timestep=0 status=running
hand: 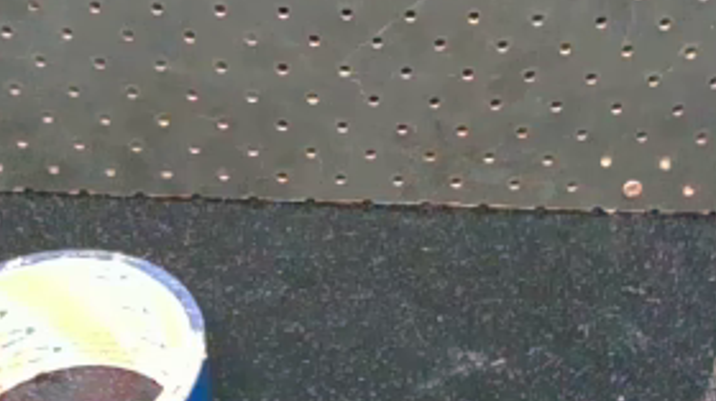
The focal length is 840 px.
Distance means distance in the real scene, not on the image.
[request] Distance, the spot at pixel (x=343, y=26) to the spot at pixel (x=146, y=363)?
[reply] 152 millimeters.
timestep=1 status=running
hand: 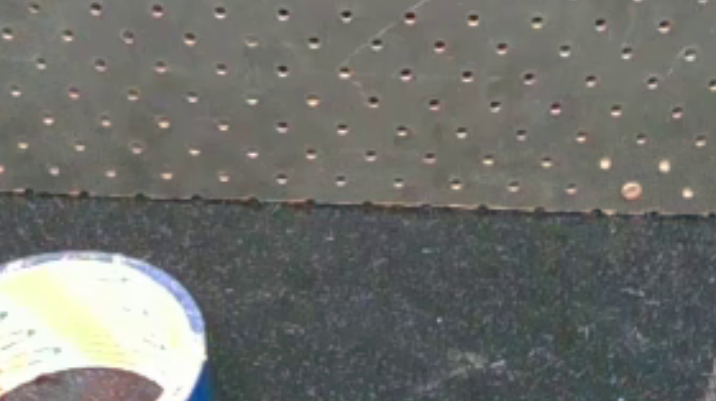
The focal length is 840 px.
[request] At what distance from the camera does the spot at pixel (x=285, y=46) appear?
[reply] 344 millimeters.
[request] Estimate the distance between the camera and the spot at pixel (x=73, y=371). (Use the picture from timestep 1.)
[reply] 299 millimeters.
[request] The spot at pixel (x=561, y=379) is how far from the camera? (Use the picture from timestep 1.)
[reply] 308 millimeters.
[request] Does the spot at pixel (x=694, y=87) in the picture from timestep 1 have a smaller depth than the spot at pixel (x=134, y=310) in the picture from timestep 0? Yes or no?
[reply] No.
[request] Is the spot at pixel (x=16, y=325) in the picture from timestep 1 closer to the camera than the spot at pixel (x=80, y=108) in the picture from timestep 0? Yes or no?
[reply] Yes.
